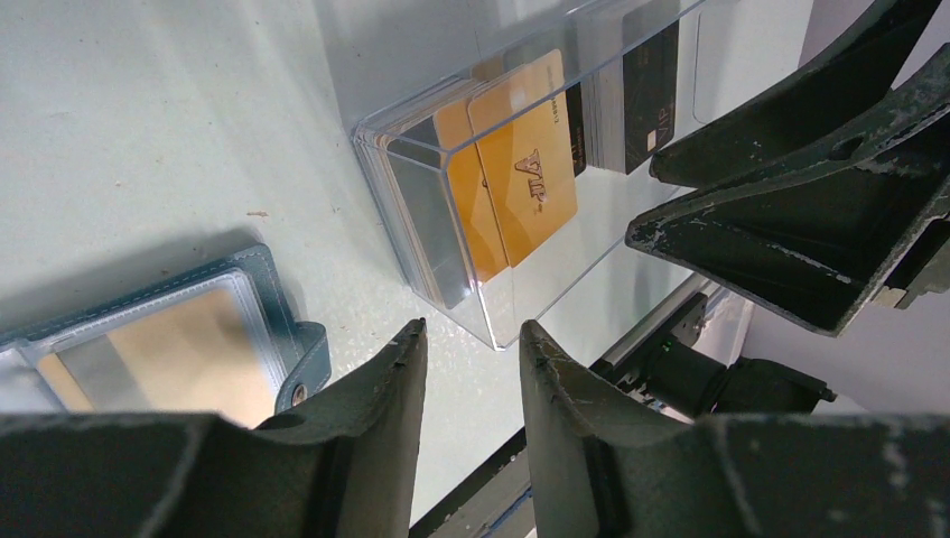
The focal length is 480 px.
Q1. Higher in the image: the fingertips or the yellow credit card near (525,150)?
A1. The yellow credit card near (525,150)

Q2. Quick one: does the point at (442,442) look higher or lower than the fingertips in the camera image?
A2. Lower

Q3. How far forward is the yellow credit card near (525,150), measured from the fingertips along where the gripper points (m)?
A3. Roughly 0.099 m

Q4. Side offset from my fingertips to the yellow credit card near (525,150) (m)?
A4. 0.023 m to the right

